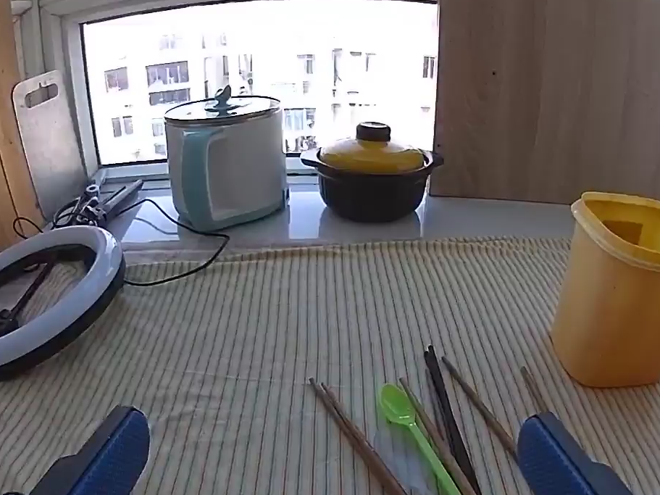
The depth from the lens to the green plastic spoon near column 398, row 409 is 32.2 centimetres.
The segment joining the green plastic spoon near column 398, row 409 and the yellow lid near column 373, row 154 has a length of 36.4 centimetres.
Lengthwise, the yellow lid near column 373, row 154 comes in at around 12.2 centimetres.
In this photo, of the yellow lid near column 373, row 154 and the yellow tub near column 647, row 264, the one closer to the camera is the yellow tub.
